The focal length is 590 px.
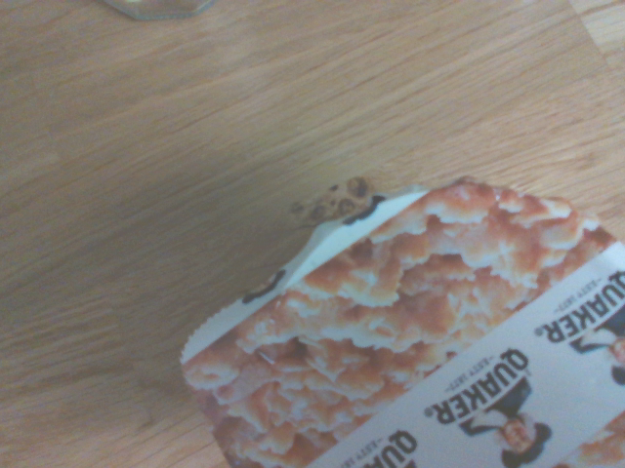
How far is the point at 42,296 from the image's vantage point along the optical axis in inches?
8.60

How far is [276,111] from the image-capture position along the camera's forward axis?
9.09 inches

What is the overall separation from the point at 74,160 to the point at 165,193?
38 millimetres

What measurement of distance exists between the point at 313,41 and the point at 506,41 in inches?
2.97

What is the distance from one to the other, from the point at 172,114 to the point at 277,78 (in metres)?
0.044

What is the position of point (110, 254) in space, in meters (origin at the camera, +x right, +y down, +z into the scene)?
(-0.075, 0.010, 0.221)

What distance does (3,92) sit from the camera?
236 mm

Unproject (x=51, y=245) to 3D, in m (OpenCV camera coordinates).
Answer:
(-0.098, 0.006, 0.222)

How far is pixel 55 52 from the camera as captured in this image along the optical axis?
240 millimetres

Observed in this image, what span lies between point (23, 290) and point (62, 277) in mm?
15

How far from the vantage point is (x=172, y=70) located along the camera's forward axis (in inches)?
9.32

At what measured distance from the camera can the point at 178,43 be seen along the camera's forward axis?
24.0 cm

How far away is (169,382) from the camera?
0.697 feet

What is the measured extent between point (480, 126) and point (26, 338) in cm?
18.5

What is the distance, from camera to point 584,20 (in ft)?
0.772

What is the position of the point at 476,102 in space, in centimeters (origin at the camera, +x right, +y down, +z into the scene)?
(6.2, -4.8, 22.8)

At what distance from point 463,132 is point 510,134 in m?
0.017

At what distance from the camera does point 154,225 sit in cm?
22.3
